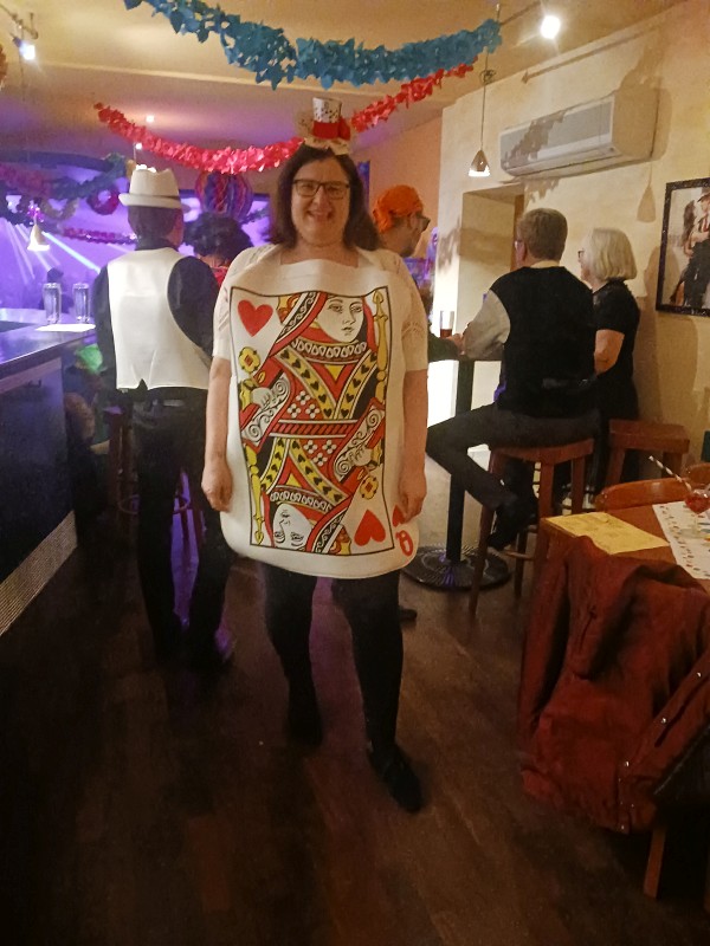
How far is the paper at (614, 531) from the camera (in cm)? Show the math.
Edge pixels: (546, 519), (667, 544)
Real size ≈ 35.6 cm
Size in pixels = sqrt((667 - 546)^2 + (544 - 519)^2) = 124 px
Focal length ≈ 740 px
Distance from the camera = focal length * real size / size in pixels = 740 * 35.6 / 124 = 212.5 cm
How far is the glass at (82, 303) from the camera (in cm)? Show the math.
Edge pixels: (81, 283), (82, 323)
Real size ≈ 21.0 cm
Size in pixels = sqrt((82 - 81)^2 + (323 - 283)^2) = 40 px
Distance from the camera = focal length * real size / size in pixels = 740 * 21.0 / 40 = 388.5 cm
